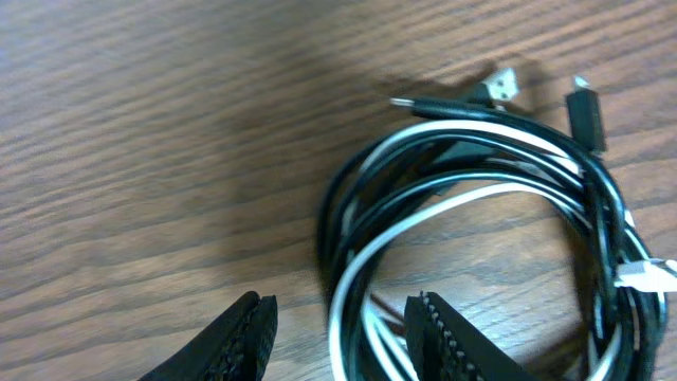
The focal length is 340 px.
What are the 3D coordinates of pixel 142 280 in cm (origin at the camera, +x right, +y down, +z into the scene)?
(-8.4, 3.8, 14.4)

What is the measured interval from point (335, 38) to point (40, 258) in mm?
159

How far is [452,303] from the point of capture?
0.137 meters

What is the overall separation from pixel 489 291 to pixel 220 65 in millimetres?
146

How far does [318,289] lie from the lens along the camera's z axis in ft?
0.459

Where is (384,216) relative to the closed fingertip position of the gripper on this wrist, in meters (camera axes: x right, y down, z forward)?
(0.017, -0.024, 0.036)

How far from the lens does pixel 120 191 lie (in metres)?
0.147

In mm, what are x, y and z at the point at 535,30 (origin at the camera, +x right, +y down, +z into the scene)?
(81, -67, 142)

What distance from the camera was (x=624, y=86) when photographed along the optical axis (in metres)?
0.139

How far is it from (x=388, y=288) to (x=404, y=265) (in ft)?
0.037

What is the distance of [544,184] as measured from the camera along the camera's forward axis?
0.415ft

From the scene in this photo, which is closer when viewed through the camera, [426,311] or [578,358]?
[426,311]

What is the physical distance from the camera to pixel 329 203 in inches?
5.57

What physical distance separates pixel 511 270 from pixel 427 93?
0.079 meters

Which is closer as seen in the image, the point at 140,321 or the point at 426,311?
the point at 426,311

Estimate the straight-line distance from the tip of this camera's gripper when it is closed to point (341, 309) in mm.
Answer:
37

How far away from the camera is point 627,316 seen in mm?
122

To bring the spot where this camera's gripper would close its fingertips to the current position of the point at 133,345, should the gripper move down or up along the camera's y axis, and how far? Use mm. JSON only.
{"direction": "down", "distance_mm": 31}

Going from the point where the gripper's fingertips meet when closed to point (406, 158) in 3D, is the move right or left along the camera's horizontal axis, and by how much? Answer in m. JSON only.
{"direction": "right", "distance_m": 0.026}

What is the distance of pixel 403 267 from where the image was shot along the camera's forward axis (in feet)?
0.455

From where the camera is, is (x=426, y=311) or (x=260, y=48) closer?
(x=426, y=311)

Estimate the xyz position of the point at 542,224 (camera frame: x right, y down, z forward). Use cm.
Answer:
(8.1, 1.4, 13.7)

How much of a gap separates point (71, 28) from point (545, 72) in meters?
0.207

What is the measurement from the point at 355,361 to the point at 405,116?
9.9cm

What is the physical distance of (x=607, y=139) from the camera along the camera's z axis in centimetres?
13.8
